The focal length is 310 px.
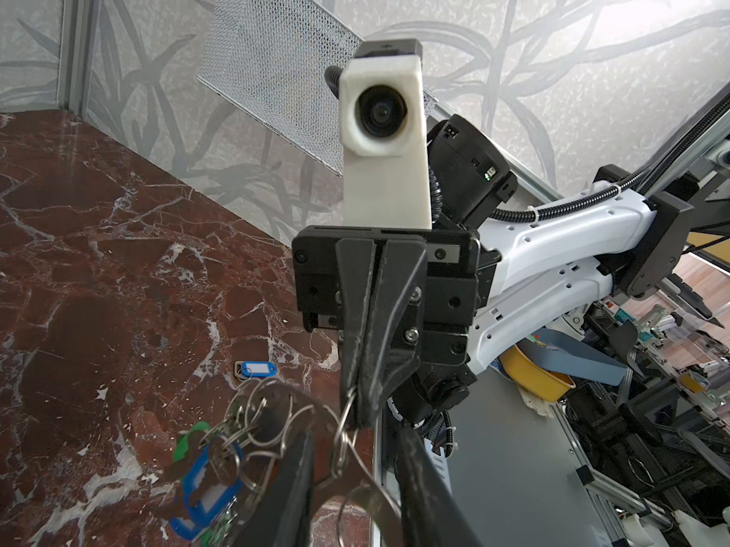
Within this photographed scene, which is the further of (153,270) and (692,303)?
(692,303)

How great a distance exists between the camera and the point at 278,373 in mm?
420

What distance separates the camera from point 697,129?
55.7cm

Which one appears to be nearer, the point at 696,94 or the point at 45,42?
the point at 45,42

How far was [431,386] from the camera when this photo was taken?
411 mm

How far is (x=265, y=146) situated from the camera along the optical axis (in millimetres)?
631

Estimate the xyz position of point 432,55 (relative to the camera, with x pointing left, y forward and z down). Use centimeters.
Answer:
(-11.8, 54.6, -36.0)

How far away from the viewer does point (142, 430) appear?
288 mm

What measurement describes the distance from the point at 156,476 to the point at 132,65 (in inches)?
26.53

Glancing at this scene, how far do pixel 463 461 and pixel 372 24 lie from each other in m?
0.699

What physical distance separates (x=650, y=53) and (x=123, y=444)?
893 mm

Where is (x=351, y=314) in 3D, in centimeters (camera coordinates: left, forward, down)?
(0.6, 12.2, 1.5)

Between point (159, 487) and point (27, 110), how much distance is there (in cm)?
62.4

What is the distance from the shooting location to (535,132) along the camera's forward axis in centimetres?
59.4

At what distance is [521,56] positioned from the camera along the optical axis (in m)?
0.541

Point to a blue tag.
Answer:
[216, 497]

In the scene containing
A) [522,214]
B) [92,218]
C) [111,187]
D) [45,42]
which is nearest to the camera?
[522,214]

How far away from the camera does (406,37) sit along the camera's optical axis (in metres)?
0.535

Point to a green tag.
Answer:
(190,440)
